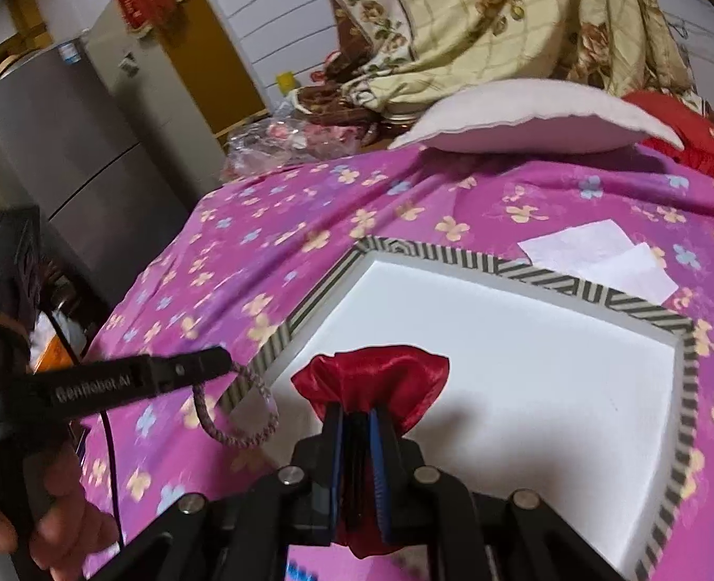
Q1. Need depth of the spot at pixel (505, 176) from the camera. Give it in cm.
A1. I'd estimate 39.2 centimetres.

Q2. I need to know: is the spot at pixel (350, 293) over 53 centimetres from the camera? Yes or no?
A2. No.

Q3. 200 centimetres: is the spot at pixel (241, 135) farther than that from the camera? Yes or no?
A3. No.

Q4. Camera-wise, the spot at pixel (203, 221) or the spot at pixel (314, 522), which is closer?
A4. It's the spot at pixel (314, 522).

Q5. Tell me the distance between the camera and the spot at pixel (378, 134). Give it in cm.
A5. 78.7 centimetres from the camera.

